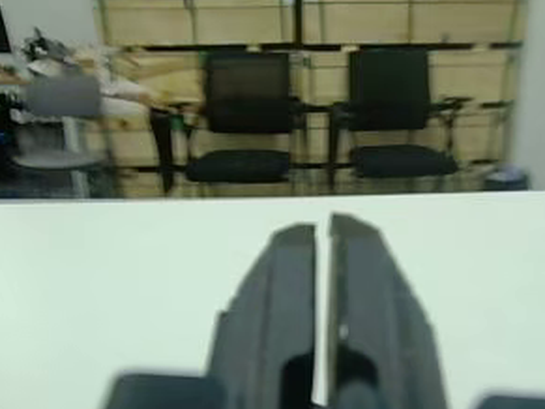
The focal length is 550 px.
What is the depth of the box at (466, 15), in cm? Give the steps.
Physical span ≈ 49.5 cm
Opposite edges: (412, 15), (515, 15)
Span in pixels = 515 − 412 = 103 px
Depth = focal length × physical span ÷ span in pixels = 550 × 49.5 ÷ 103 = 264.3 cm
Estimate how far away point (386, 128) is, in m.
2.594
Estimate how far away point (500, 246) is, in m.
0.525
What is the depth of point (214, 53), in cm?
246.0
